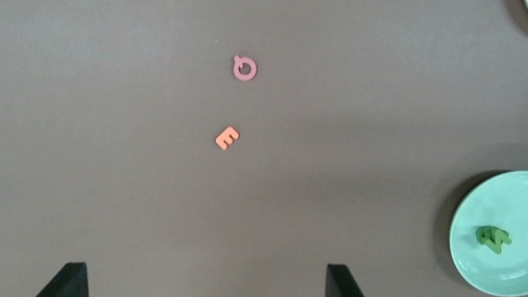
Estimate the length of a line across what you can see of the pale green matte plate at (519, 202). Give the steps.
Actual size: about 19.3 cm
Opposite edges: (506, 173), (506, 296)
Size in the image = 296 - 173 = 123 px
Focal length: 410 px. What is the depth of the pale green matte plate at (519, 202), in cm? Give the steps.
Depth = focal length * actual size / size in the image = 410 * 19.3 / 123 = 64.3 cm
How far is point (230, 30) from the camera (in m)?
0.585
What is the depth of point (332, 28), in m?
0.584
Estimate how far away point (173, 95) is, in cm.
59.9
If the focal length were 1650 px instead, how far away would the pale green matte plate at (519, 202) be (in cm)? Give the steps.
Depth = focal length * actual size / size in the image = 1650 * 19.3 / 123 = 258.9 cm
